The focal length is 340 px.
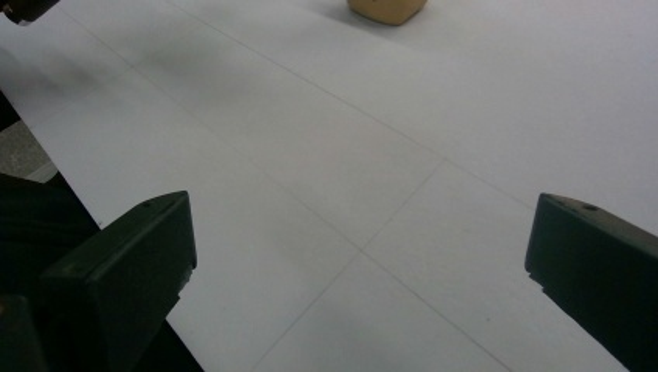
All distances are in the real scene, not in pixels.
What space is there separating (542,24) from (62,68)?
0.48 meters

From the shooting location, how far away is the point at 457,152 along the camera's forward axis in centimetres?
24.2

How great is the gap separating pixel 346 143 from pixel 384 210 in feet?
0.21

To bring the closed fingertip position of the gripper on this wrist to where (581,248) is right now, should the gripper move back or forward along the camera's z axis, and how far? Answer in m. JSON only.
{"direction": "back", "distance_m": 0.037}

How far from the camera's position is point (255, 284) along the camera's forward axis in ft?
0.68

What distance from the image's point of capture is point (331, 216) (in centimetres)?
22.6

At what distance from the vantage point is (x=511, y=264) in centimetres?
19.5

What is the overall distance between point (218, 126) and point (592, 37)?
0.34m

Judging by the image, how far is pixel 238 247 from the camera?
0.22 meters

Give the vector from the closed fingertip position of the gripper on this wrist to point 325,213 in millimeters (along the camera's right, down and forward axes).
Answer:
(-11, 10, 115)

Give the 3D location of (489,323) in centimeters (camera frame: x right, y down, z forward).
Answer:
(8.7, 7.3, 17.9)

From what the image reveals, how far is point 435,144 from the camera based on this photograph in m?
0.25

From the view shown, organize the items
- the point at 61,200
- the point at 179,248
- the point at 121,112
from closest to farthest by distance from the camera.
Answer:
the point at 179,248 → the point at 61,200 → the point at 121,112

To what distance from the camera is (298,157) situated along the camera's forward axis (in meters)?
0.26

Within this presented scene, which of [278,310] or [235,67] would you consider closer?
[278,310]

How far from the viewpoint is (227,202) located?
241mm

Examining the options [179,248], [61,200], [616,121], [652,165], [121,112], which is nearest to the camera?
[179,248]

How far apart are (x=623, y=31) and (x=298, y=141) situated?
301 mm

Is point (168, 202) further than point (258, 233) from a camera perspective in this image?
No

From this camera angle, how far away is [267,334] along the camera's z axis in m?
0.19

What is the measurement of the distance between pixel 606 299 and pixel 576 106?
0.791ft

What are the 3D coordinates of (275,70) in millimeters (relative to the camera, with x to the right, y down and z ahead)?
(-49, -110, 317)

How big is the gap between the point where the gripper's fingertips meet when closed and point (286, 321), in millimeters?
110

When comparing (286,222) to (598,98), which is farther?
(598,98)

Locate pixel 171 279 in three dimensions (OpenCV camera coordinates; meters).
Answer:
(-0.036, 0.021, 0.077)

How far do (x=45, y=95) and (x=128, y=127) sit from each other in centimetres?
11.9

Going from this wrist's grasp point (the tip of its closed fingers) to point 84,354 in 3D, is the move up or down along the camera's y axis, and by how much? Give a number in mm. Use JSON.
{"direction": "down", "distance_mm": 20}
